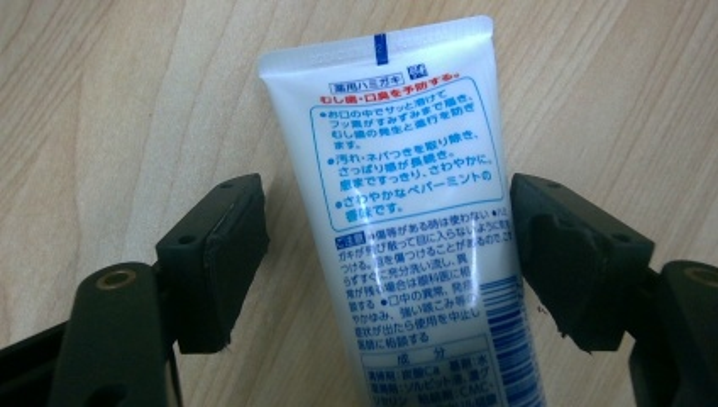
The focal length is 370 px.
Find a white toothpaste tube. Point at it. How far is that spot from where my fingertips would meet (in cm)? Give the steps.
Where the fingertips would meet: at (391, 210), depth ≈ 11.2 cm
White toothpaste tube: at (385, 97), depth ≈ 8.4 cm
Forward = object depth − fingertip depth = 8.4 − 11.2 = -2.8 cm
Right of the fingertips ≈ -0.4 cm
Down from the fingertips ≈ -2.6 cm
Distance = √(forward² + right² + down²) = √((-2.8)² + (-0.4)² + (-2.6)²) = 3.8 cm
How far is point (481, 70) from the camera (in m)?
0.085
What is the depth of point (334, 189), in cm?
8.2
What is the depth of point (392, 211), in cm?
7.9
